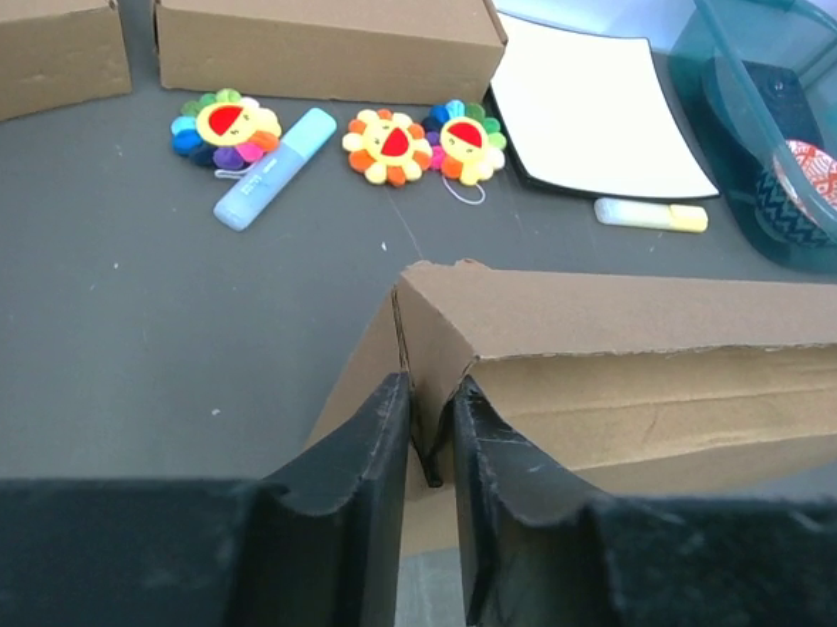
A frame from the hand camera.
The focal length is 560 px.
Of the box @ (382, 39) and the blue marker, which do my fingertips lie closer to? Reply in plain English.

Between the blue marker and the box @ (382, 39), the end-of-arm tool is nearest to the blue marker.

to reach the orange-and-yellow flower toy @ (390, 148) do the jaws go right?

No

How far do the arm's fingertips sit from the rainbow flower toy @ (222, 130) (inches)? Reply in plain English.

The rainbow flower toy @ (222, 130) is located 11.6 inches from the end effector's fingertips.

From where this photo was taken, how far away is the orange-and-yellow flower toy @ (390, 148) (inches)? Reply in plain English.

In camera coordinates, the orange-and-yellow flower toy @ (390, 148) has a depth of 16.1 inches.

